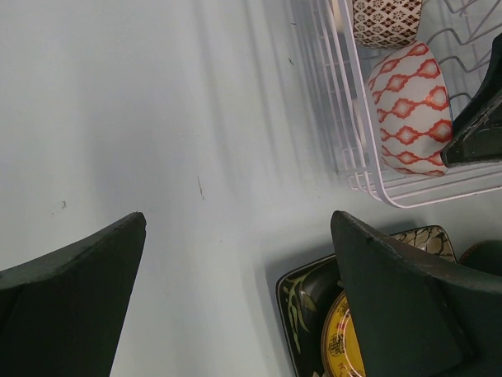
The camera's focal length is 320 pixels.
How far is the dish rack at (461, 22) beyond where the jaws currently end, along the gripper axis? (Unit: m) 0.31 m
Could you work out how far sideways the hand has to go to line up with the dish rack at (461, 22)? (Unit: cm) 27 cm to the right
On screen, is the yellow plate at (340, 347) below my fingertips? yes
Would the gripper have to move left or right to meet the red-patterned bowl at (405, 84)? right
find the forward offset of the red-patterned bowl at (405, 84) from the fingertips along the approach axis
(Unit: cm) 13 cm
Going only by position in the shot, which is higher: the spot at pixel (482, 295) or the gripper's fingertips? the gripper's fingertips
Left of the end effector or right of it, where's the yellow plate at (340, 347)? right
